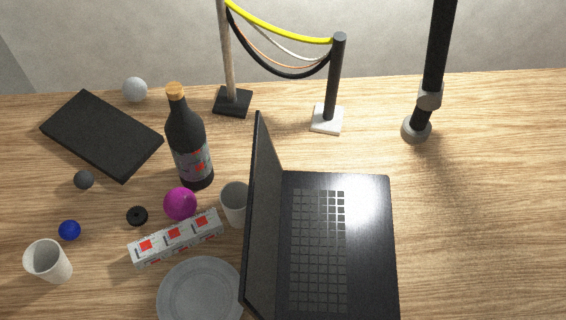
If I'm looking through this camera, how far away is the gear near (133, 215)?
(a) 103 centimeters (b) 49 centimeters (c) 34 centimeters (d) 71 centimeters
a
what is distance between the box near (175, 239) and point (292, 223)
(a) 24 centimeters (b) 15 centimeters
a
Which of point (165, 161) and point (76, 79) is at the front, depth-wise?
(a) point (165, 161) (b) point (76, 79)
a
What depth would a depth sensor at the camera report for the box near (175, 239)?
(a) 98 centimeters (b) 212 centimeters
a
